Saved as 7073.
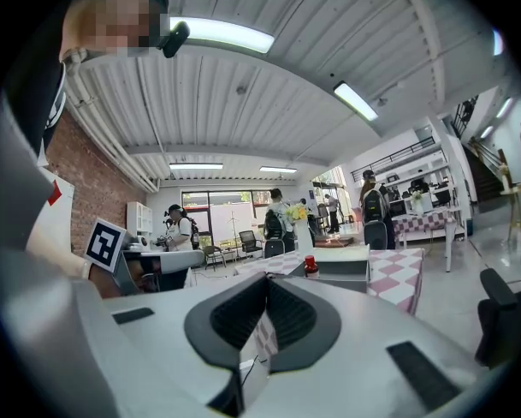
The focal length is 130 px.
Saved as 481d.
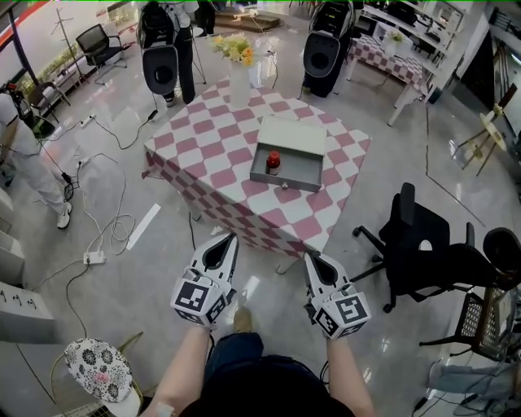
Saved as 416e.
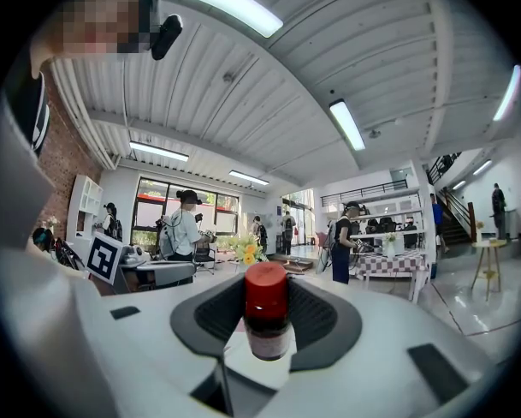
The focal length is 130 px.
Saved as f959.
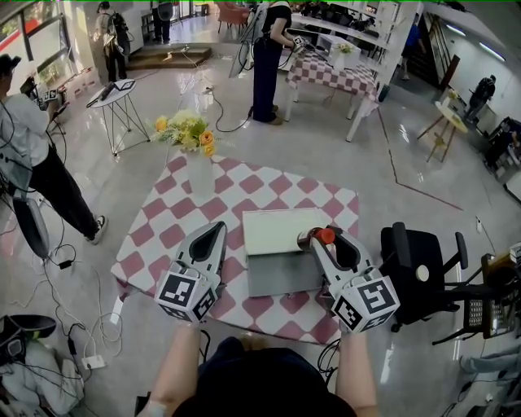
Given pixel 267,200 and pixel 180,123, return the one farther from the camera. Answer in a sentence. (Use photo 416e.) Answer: Of pixel 267,200 and pixel 180,123, the more distant from the viewpoint is pixel 267,200.
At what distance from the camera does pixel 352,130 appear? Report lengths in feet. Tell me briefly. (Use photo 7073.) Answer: The camera is separated from pixel 352,130 by 8.0 ft.
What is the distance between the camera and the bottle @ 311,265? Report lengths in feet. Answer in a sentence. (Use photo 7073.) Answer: Seen from the camera, the bottle @ 311,265 lies at a depth of 1.2 ft.
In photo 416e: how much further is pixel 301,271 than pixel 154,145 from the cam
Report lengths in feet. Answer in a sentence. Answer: The additional distance from the camera to pixel 301,271, beyond pixel 154,145, is 3.7 ft.
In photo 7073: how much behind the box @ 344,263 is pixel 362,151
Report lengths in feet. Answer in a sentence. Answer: How much farther pixel 362,151 is than the box @ 344,263 from the camera: 8.5 ft.
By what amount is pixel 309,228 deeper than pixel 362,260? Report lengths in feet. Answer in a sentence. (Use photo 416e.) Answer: The depth offset of pixel 309,228 relative to pixel 362,260 is 14.7 ft.
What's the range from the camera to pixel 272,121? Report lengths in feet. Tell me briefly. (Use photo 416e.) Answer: Pixel 272,121 has a depth from the camera of 6.4 ft.
